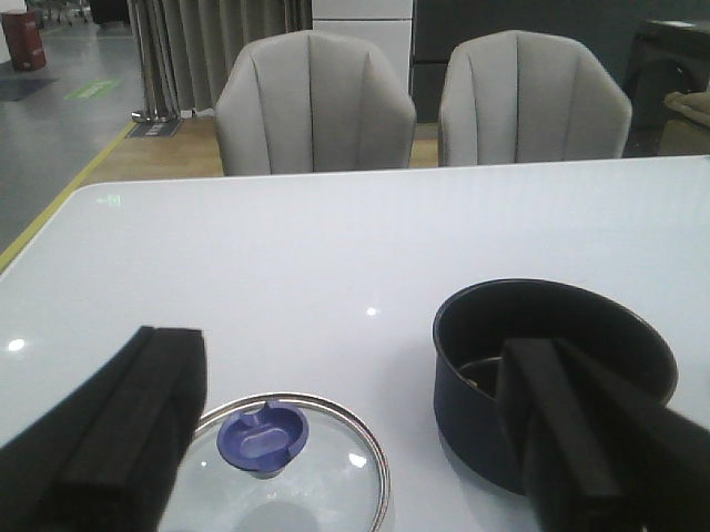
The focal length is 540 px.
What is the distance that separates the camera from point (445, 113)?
129.8cm

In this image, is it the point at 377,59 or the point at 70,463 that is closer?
the point at 70,463

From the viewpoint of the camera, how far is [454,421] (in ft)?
1.299

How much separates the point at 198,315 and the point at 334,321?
0.481 ft

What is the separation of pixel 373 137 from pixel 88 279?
0.855 meters

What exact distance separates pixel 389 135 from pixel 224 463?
3.361ft

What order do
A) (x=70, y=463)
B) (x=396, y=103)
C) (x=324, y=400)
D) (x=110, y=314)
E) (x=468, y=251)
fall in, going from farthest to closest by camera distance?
(x=396, y=103) → (x=468, y=251) → (x=110, y=314) → (x=324, y=400) → (x=70, y=463)

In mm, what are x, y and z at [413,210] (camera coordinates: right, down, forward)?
(86, -47, 817)

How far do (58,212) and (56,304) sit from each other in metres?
0.247

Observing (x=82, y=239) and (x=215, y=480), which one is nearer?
(x=215, y=480)

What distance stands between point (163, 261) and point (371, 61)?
857mm

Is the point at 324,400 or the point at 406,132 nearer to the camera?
the point at 324,400

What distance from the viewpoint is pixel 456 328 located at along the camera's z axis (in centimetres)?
46.6

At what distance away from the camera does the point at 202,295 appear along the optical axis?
24.22 inches

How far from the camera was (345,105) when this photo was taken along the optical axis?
136.9 cm

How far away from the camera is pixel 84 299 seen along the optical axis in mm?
603

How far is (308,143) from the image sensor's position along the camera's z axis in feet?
4.621

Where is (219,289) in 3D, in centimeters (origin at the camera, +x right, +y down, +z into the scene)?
(-15.7, 5.6, 62.4)

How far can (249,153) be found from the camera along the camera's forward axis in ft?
4.306

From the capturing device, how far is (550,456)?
8.1 centimetres

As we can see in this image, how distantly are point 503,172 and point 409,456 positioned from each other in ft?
2.100

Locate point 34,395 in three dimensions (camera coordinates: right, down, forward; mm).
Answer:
(-279, 134, 478)

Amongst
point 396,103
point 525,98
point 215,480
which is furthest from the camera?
point 525,98
